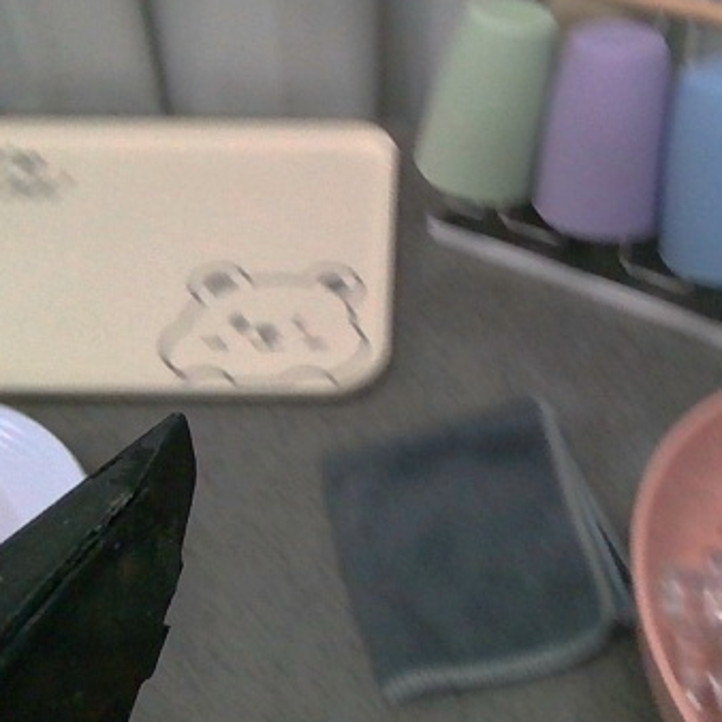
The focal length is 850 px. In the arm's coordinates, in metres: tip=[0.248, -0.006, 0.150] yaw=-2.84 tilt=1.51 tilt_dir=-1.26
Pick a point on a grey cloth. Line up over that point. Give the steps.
Grey cloth: at (471, 562)
Going straight down, the gripper lands: below the picture
Offset right in the picture ≈ -0.001 m
Offset up in the picture ≈ 0.166 m
Picture right, in the arm's axes = (cos(yaw), sin(yaw)) = (cos(-2.84), sin(-2.84)) = (-0.955, -0.297)
Picture up, in the arm's axes = (-sin(yaw), cos(yaw)) = (0.297, -0.955)
Move = offset right × picture right + offset up × picture up = -0.001 × (-0.955, -0.297) + 0.166 × (0.297, -0.955) = (0.050, -0.158) m
Target = tip + move = (0.248, -0.006) + (0.050, -0.158) = (0.298, -0.164) m
Distance to move = √(0.050² + (-0.158)²) = 0.166 m
Lined up before the move (within 0.02 m)? 0.166 ≥ 0.02, so no
